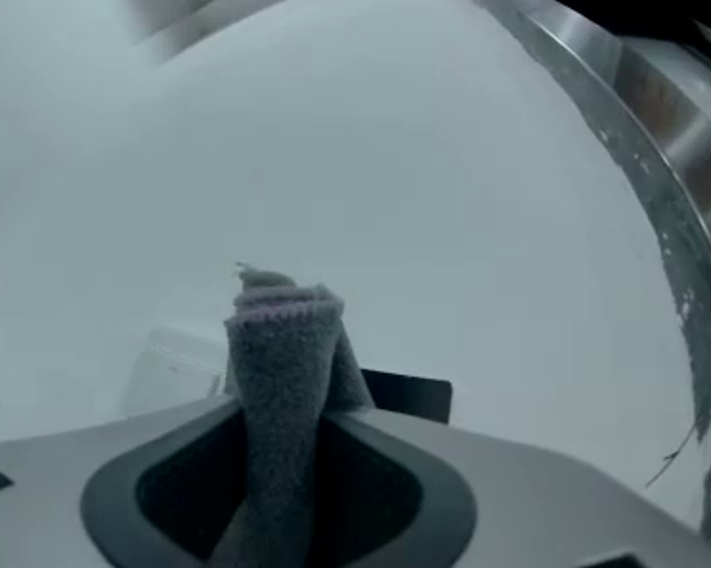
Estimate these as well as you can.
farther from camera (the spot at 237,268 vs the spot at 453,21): The spot at 453,21.
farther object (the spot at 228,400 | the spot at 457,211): The spot at 457,211.
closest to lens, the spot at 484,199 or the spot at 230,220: The spot at 484,199.
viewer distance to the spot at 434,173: 7.3 inches.
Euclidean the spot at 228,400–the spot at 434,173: 7.0 inches.
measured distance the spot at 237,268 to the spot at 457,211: 5.7 inches.
